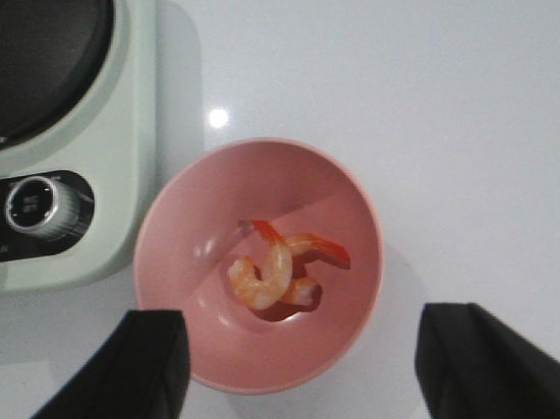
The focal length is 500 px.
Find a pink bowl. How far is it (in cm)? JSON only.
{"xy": [283, 182], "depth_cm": 29.5}
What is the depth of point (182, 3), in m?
0.386
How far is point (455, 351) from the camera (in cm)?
9.2
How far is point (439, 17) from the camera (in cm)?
34.3
